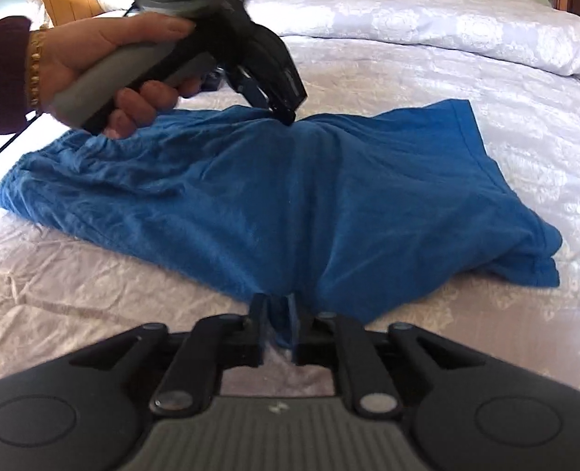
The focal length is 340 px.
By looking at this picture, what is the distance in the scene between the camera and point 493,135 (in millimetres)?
324

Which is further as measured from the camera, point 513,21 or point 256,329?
point 513,21

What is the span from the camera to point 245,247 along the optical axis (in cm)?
18.9

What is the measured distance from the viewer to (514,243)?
0.171m

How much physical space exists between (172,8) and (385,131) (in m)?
0.209

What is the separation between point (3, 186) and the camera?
0.241 metres

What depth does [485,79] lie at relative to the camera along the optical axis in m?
0.476

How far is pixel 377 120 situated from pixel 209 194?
6.96 inches

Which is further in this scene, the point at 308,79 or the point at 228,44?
the point at 308,79

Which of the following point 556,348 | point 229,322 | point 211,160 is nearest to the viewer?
point 229,322

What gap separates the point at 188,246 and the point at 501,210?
192 millimetres

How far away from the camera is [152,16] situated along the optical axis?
0.157 m

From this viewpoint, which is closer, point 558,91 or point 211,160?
point 211,160

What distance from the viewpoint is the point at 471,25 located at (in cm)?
55.8

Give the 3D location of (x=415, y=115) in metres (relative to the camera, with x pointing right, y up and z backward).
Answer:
(0.119, 0.111, -0.297)

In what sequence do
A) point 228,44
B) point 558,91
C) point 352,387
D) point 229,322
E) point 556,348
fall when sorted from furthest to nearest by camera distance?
point 558,91 → point 228,44 → point 556,348 → point 229,322 → point 352,387

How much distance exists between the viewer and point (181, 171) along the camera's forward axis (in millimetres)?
243

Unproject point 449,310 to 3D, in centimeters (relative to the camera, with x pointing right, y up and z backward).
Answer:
(8.6, -4.1, -17.1)

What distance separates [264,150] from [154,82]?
0.093 meters

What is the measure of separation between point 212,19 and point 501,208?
20.4 centimetres

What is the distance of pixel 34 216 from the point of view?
0.229m

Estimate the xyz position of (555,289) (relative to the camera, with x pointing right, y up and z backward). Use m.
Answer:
(0.168, -0.037, -0.170)

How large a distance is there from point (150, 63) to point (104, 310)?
0.147 m
